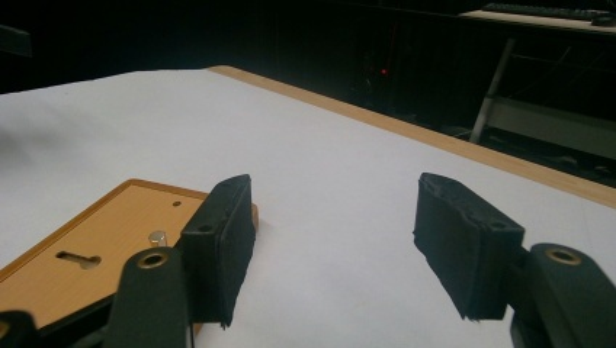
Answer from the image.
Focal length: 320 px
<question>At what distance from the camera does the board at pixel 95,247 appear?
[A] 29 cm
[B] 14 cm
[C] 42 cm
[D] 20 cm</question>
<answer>D</answer>
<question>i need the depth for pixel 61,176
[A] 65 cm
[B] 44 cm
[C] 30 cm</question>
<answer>C</answer>
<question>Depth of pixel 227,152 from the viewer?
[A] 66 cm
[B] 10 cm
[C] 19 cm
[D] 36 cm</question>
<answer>D</answer>
